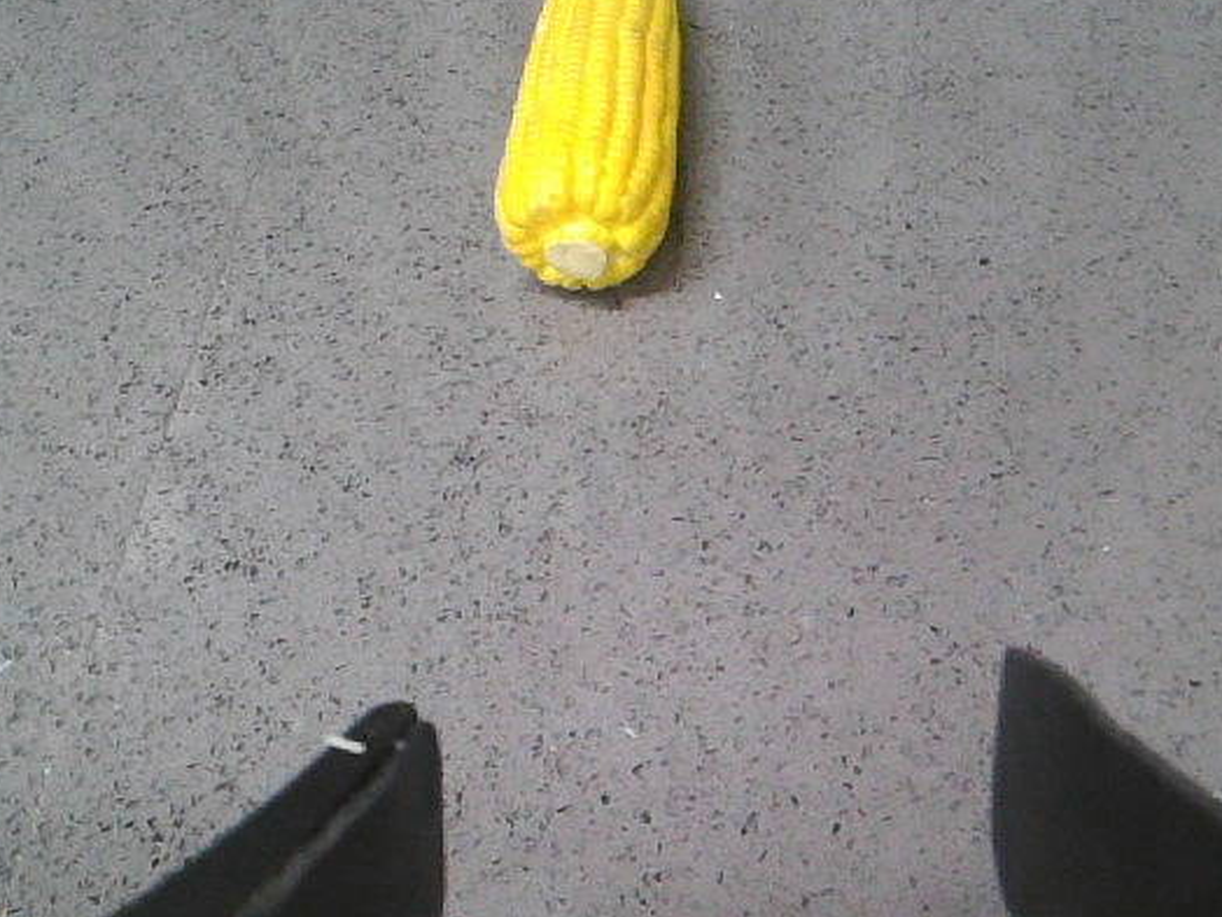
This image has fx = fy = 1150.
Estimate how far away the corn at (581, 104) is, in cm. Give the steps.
Actual size: about 4.9 cm
Edges: (519, 92), (679, 124)
Size in pixels = sqrt((679 - 519)^2 + (124 - 92)^2) = 163 px
Depth = focal length * actual size / size in pixels = 1150 * 4.9 / 163 = 34.6 cm
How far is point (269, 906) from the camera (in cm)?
7.8
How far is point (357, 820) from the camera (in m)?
0.092
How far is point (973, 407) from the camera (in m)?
0.324
